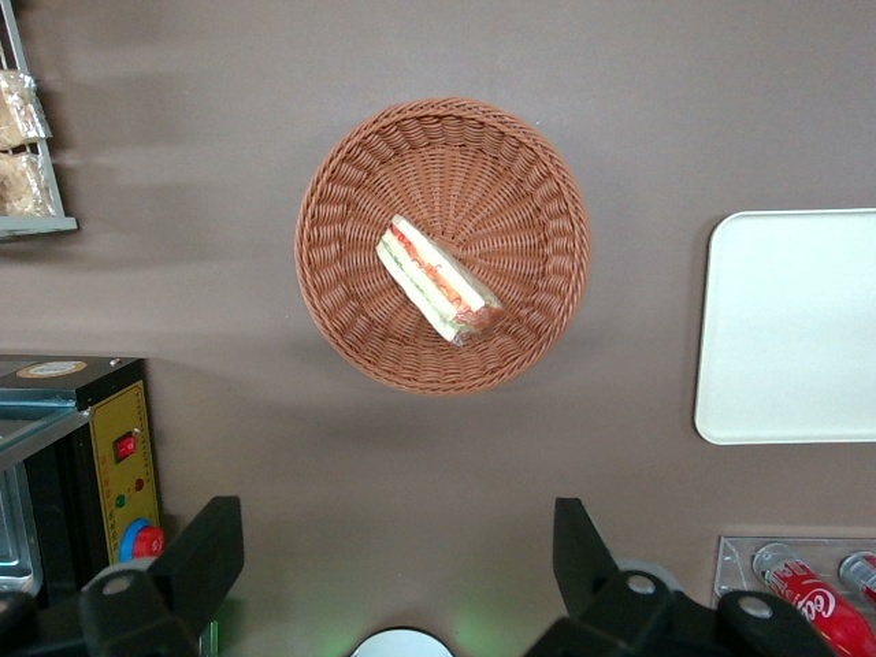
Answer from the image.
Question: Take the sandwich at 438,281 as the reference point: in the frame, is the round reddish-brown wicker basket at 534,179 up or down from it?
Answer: up

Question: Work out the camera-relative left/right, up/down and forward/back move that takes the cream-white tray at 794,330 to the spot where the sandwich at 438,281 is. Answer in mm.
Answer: left 397 millimeters, up 44 millimeters and back 103 millimeters

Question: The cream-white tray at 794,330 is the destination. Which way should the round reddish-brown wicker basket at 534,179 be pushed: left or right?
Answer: right

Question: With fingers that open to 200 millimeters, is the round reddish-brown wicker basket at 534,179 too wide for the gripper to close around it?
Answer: yes

